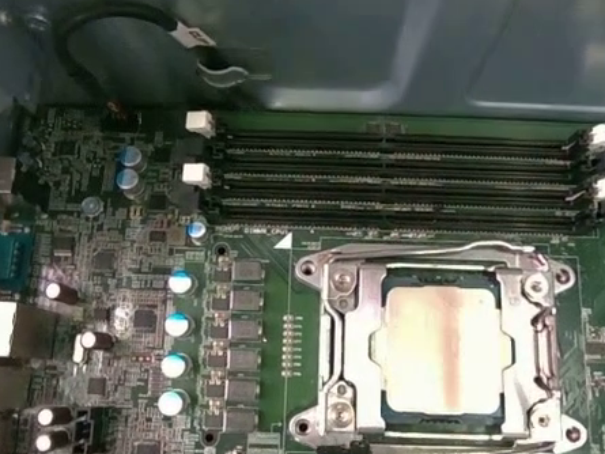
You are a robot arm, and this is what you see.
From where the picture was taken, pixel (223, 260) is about 19.7 centimetres away.
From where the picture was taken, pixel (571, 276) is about 19.5 centimetres away.
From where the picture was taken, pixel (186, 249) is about 19.9 centimetres away.
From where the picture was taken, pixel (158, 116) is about 21.4 centimetres away.
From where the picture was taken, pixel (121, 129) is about 21.2 centimetres away.
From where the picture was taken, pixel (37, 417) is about 18.2 centimetres away.
